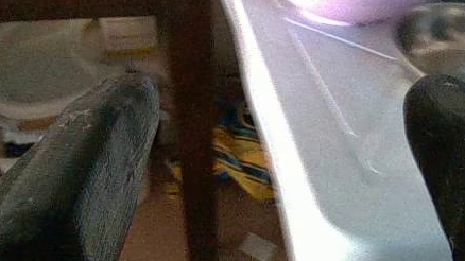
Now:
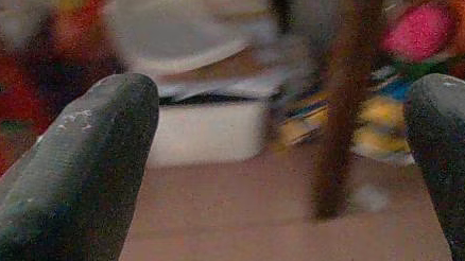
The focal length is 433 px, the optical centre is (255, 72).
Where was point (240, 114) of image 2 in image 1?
hidden
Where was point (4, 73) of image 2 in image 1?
out of view
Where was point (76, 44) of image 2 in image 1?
out of view
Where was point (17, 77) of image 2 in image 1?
out of view
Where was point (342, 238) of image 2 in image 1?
out of view
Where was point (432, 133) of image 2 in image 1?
on the gripper
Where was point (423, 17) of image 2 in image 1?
hidden
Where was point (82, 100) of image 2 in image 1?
on the gripper
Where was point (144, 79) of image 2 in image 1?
on the gripper
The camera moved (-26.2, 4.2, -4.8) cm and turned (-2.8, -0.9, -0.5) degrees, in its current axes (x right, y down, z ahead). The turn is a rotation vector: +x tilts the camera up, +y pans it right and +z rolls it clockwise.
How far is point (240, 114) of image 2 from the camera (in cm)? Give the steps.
Match in image 1: hidden, so can't triangulate
Estimated depth: about 97.5 cm
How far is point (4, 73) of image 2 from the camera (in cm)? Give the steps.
Match in image 1: out of view, so can't triangulate
Estimated depth: about 87.0 cm
